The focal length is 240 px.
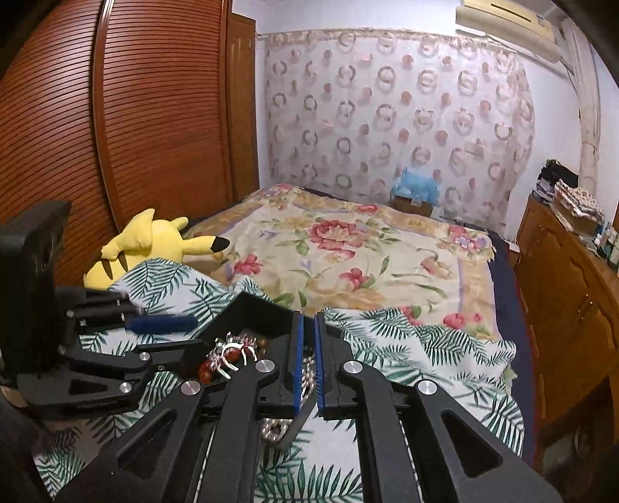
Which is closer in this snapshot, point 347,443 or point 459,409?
point 459,409

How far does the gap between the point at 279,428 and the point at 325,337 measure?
149mm

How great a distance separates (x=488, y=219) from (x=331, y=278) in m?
1.579

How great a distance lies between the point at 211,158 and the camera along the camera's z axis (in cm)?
111.5

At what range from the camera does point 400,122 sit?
1.520 meters

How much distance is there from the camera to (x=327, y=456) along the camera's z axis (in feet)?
0.545

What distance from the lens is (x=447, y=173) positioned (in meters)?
1.547

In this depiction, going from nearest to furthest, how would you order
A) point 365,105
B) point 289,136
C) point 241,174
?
point 241,174 < point 365,105 < point 289,136

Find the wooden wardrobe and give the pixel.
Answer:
[116,116]

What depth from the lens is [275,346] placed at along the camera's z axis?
95 mm

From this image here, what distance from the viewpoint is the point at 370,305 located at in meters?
0.694

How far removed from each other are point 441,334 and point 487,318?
28.7 centimetres

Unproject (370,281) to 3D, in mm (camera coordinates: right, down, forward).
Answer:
(214, 72, 802)

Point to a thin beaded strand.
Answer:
(308,373)

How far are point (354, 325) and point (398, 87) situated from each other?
1.778 metres

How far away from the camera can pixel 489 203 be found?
4.714 feet

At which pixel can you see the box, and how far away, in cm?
(252, 313), 27.4 cm

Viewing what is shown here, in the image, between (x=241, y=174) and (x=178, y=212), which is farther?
(x=241, y=174)

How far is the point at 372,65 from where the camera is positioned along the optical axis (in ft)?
4.380

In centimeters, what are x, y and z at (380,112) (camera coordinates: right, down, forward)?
(55.9, -116.2, 153.8)

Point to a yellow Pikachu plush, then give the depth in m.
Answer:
[151,240], 0.618 m
